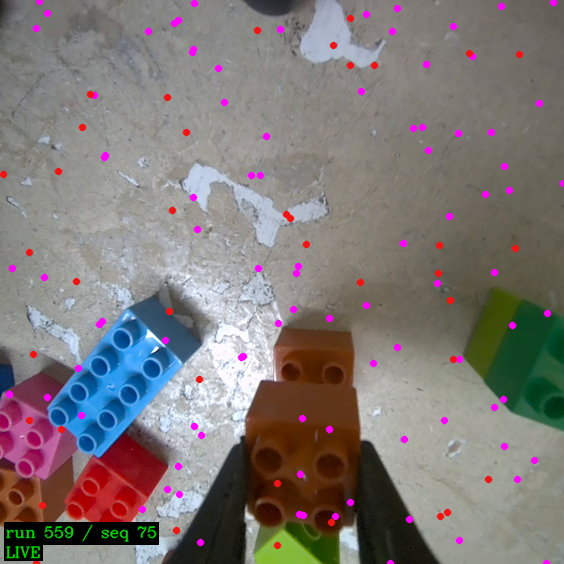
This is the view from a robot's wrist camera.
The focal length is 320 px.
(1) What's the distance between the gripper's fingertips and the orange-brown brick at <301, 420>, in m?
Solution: 0.017 m
